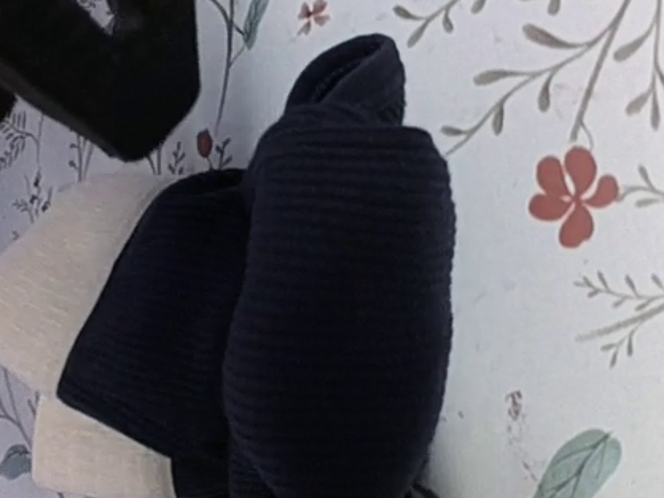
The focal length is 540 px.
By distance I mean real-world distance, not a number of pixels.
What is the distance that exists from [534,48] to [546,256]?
0.04 m

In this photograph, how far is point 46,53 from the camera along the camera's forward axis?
0.156 feet

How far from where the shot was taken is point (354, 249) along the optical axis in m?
0.07

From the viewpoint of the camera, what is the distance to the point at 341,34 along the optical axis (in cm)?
12.9

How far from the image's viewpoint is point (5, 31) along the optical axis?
42 millimetres

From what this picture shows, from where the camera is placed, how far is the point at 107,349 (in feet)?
0.32

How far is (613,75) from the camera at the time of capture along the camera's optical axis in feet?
0.32

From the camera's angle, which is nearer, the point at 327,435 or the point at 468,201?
the point at 327,435

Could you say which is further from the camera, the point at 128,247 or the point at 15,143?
the point at 15,143

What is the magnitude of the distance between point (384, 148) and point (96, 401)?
72mm

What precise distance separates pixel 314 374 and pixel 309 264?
1.5 cm

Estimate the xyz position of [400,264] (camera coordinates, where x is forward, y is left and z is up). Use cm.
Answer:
(7.6, -1.0, -0.2)

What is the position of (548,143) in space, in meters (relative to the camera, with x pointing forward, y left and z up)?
(0.102, -0.044, 0.021)

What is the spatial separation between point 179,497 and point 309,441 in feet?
0.16

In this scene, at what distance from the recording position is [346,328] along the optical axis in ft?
0.24

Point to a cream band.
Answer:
[58, 304]

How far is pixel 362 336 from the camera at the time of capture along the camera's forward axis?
75 mm

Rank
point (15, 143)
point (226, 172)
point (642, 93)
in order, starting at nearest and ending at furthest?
point (642, 93) < point (226, 172) < point (15, 143)
